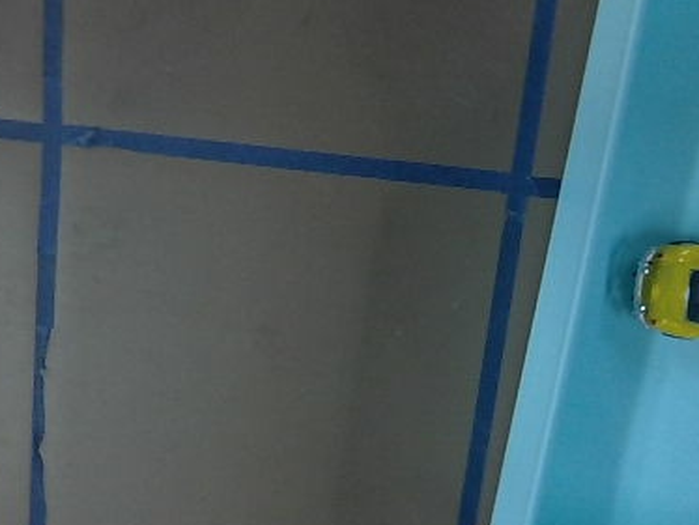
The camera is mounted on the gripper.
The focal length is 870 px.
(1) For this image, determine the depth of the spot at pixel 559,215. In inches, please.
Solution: Depth: 16.8in.
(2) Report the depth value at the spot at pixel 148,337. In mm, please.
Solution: 460mm, roughly.
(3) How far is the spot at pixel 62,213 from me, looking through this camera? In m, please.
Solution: I'd estimate 0.449m.
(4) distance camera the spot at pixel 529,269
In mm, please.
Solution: I'd say 448mm.
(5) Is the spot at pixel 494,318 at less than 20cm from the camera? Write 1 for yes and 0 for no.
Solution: 0
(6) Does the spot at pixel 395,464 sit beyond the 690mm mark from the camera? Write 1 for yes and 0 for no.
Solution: 0
